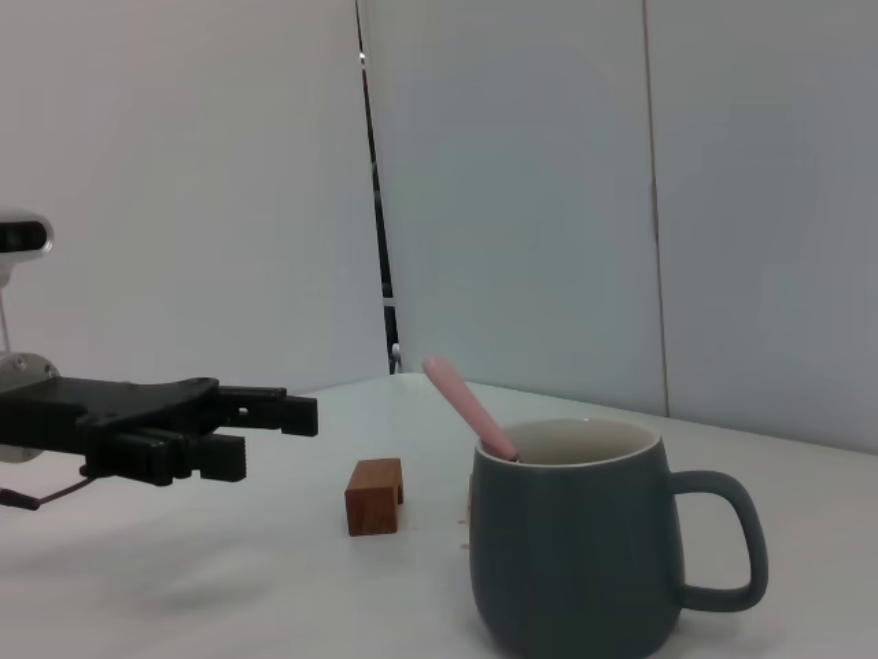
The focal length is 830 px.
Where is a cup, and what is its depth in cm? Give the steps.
Pixel: (578, 542)
Edge pixels: (471, 538), (763, 538)
Span in the image = 763 - 471 = 292 px
Actual span ≈ 12.0 cm
Depth = focal length × actual span / span in the image = 830 × 12.0 / 292 = 34.1 cm
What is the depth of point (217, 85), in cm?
89.1
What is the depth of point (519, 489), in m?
0.33
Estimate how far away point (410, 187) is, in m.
0.98
